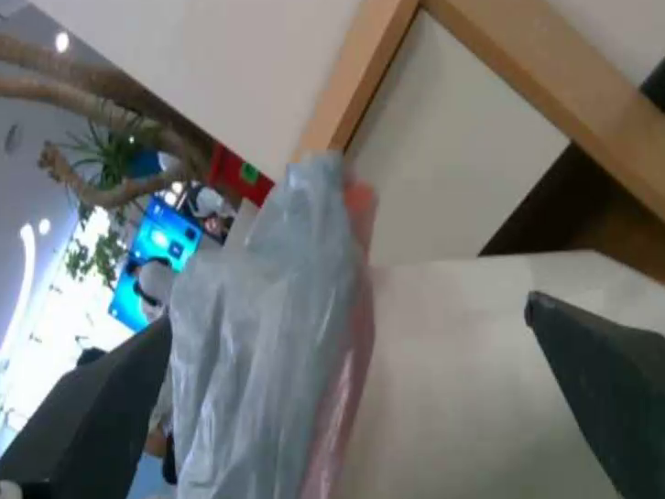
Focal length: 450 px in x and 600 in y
Pixel column 561, row 113 lies at roughly 14 in from the camera.
Between pixel column 598, row 11 and pixel column 427, row 5, the greater distance from the camera belongs to pixel column 598, row 11.
The 3D distance between pixel column 512, row 37 and pixel column 626, row 205 comes to 12 in.
Straight-line distance, pixel column 598, row 11 to pixel column 479, row 149: 15 in.
From the lens, pixel column 512, row 37 is about 15 in away.
The estimated distance from pixel column 460, row 107 to pixel column 561, row 113 is 3 in.
